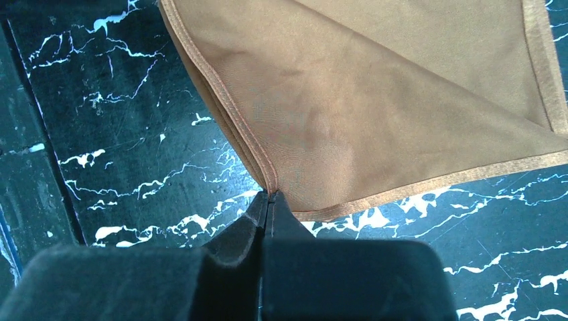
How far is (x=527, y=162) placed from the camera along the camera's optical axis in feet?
0.637

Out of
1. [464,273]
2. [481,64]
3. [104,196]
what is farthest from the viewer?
[104,196]

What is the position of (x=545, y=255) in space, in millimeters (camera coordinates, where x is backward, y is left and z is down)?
(-208, -189, 66)

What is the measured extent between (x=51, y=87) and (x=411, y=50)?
28.0cm

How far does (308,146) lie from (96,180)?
0.179 metres

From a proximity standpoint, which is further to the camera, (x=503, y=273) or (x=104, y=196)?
(x=104, y=196)

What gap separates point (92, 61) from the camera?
0.227 metres

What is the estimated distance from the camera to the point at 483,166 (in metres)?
0.199

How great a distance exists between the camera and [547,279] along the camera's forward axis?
0.688ft

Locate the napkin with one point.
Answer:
[375,100]

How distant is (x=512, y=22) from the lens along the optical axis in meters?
0.190

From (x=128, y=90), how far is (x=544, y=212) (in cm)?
32.1

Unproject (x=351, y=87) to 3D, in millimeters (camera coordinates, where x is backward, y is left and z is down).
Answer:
(-204, -47, -54)

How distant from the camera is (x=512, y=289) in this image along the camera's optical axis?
21.4 cm

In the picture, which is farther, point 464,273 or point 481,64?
point 464,273

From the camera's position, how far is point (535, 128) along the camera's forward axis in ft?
0.633

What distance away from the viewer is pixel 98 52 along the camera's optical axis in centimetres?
22.5

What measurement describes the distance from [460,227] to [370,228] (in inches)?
2.55
